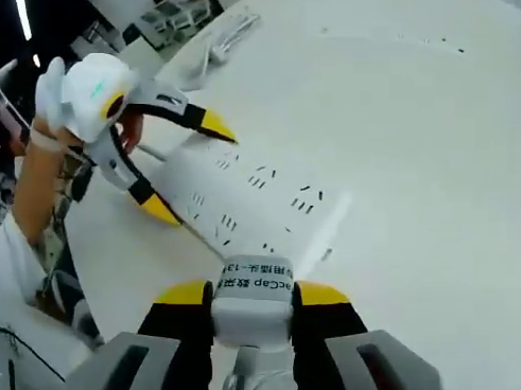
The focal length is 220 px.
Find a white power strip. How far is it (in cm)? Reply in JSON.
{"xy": [250, 205], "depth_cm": 17.3}
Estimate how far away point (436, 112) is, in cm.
15.4
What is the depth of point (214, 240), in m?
0.182
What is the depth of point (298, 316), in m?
0.078
